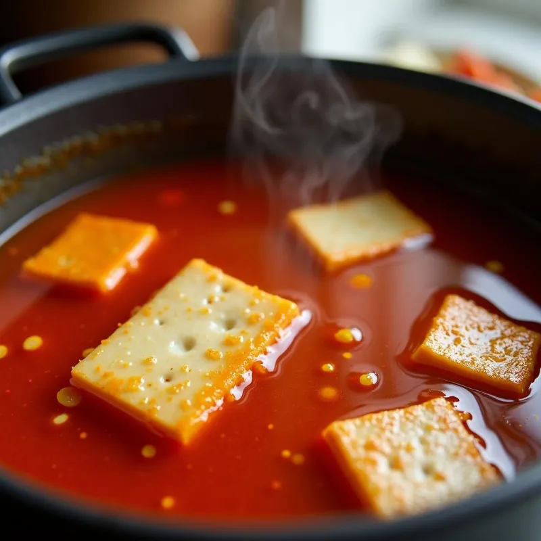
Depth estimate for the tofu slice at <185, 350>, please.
Somewhere near 11.9 in.
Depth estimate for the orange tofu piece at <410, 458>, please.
Somewhere near 10.6 in.
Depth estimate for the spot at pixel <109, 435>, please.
Somewhere near 11.2 in.
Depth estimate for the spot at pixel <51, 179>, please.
Somewhere near 14.8 in.
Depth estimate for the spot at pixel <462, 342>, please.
Somewhere near 12.0 in.
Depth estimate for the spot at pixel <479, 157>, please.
Somewhere near 14.8 in.
